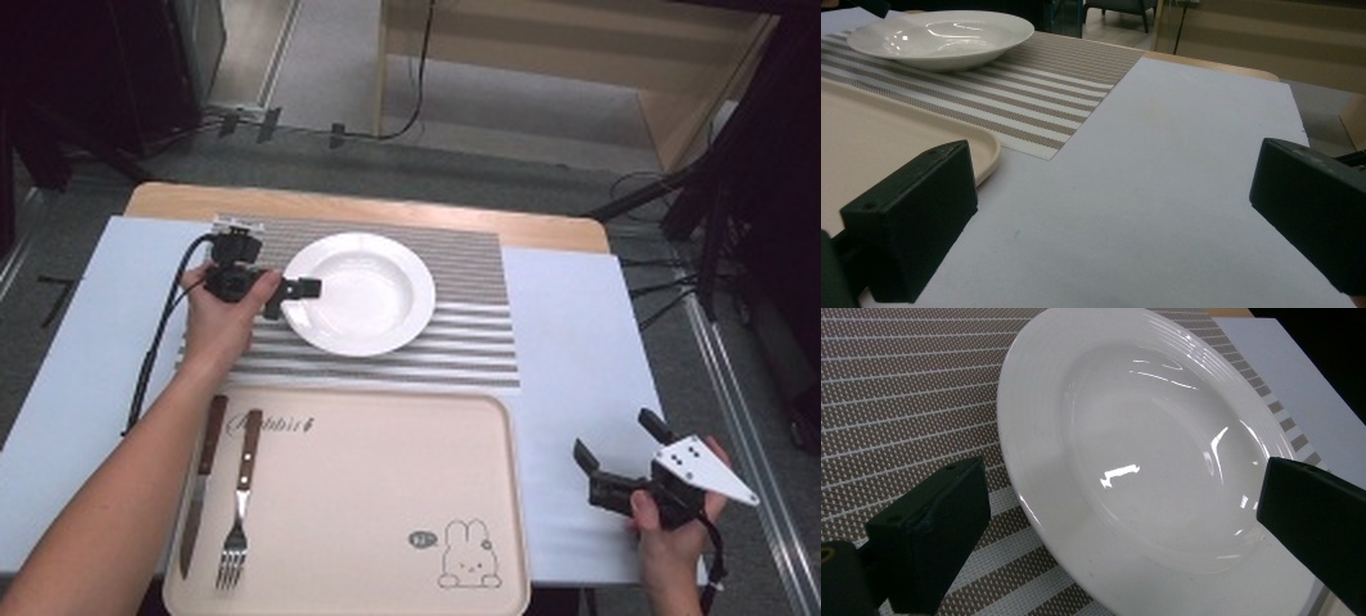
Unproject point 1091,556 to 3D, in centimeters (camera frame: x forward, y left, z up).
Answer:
(11.0, 0.1, -3.7)

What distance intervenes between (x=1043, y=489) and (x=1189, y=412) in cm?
15.1

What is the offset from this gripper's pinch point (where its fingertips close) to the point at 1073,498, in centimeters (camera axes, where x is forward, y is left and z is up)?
(1.1, 1.9, -1.4)

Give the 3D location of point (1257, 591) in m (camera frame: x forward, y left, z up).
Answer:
(0.141, -0.083, -0.066)

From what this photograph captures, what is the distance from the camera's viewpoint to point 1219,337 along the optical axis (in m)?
0.334

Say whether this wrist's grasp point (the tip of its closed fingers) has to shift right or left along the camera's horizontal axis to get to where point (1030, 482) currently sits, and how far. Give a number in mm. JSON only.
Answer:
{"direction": "left", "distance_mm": 35}

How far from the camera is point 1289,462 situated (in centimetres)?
8.4

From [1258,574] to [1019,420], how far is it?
0.147 m

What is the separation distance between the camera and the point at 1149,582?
0.120 m

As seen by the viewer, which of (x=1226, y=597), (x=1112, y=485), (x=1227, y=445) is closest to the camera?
(x=1226, y=597)

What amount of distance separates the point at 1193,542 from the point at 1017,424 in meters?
0.118

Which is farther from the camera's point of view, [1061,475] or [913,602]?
[1061,475]

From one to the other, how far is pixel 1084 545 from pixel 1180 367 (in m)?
0.166

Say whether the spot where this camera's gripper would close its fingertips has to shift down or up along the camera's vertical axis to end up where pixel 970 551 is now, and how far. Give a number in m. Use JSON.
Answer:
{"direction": "down", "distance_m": 0.023}

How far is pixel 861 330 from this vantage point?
0.473 ft

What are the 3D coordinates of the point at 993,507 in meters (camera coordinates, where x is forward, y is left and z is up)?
(0.133, 0.048, -0.022)

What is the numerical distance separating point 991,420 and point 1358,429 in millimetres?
498

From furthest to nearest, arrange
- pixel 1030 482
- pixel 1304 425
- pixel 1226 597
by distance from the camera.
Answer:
pixel 1304 425 > pixel 1226 597 > pixel 1030 482

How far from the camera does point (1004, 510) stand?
0.443 ft

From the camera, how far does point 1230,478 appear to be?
20.3cm

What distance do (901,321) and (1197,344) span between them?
20.2 centimetres

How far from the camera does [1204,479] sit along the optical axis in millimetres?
202

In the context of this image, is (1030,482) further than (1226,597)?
No

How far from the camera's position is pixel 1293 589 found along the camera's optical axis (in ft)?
0.481

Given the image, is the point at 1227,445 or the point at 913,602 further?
the point at 1227,445

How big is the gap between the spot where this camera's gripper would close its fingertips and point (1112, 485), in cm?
5.4

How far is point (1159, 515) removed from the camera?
170 millimetres
